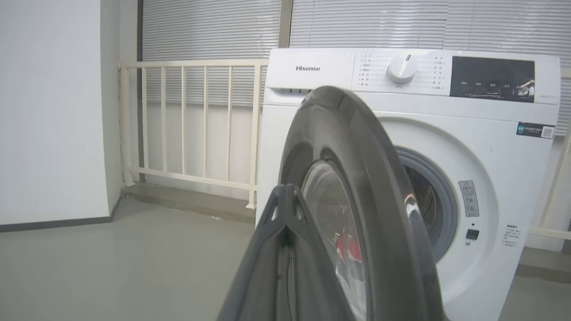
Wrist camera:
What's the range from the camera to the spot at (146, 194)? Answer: The depth at the spot at (146, 194) is 1783 mm.
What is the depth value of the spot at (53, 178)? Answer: Along the camera's viewing axis, the spot at (53, 178) is 1238 mm out.
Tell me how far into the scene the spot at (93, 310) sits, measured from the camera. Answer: The spot at (93, 310) sits 754 mm from the camera.
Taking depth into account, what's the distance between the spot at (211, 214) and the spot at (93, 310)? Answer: The 3D distance between the spot at (211, 214) and the spot at (93, 310) comes to 932 mm.
